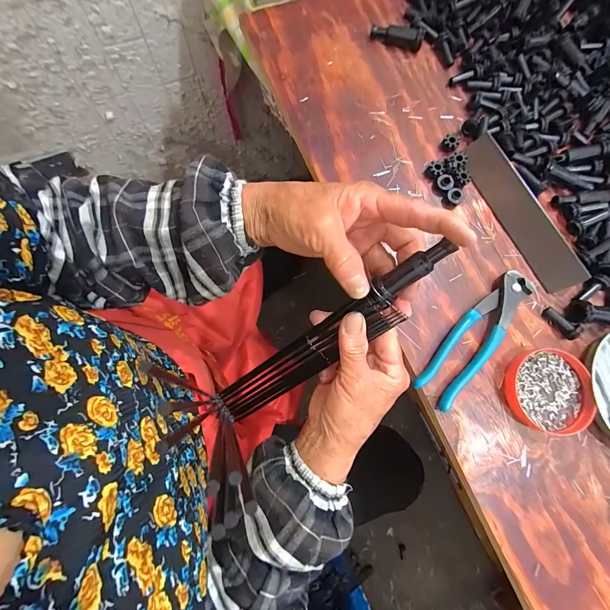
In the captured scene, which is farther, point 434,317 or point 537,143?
point 537,143

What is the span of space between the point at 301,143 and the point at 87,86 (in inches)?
22.24

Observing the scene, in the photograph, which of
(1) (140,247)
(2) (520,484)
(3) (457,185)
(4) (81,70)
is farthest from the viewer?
(4) (81,70)

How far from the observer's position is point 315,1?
0.42 meters

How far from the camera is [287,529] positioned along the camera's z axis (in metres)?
0.24

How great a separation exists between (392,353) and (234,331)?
0.33 m

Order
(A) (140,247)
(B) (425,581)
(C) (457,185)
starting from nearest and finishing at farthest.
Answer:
(A) (140,247), (C) (457,185), (B) (425,581)

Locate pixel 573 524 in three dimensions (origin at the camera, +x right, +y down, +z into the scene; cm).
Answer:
(25.0, 20.5, 29.3)

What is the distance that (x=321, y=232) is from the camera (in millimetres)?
221

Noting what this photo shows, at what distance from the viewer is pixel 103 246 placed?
25.0 centimetres

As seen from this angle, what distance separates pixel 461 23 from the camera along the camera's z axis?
410mm

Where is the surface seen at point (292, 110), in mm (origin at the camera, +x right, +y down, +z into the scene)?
(-15, -231, 374)

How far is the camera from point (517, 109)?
0.38 m

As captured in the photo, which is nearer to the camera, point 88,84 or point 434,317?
point 434,317

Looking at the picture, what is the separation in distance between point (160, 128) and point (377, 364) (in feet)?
2.75

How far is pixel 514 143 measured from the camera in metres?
0.37

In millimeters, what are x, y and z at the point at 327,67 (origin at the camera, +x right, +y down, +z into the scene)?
(29, -300, 398)

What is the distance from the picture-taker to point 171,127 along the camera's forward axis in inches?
31.80

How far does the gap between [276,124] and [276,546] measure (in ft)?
3.26

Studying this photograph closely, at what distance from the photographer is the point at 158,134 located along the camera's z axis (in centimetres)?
80.7

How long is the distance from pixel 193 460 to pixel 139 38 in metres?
0.75

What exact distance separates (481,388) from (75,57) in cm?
84.9

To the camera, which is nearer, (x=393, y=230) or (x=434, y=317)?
(x=393, y=230)
